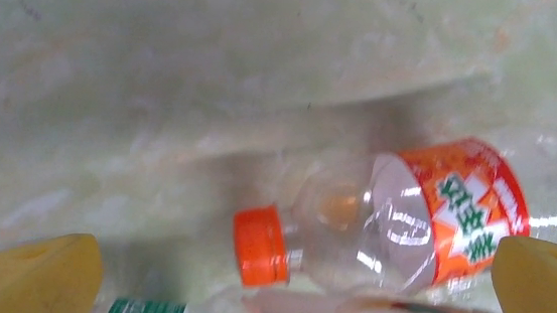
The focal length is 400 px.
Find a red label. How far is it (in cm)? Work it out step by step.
Pixel: (475, 202)
Endpoints: (453, 142), (485, 266)
Size in the image = sqrt((485 - 453)^2 + (266 - 142)^2) = 128 px
Physical size ≈ 5.1 cm
Distance from the camera = focal length * physical size / size in the image = 400 * 5.1 / 128 = 15.9 cm
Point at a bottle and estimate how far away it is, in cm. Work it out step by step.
Pixel: (404, 222)
Endpoints: (408, 151), (438, 283)
Size in the image = sqrt((438 - 408)^2 + (283 - 151)^2) = 135 px
Physical size ≈ 5.2 cm
Distance from the camera = focal length * physical size / size in the image = 400 * 5.2 / 135 = 15.4 cm
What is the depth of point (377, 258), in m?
0.14
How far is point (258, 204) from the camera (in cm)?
19.2
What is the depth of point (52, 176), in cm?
17.6
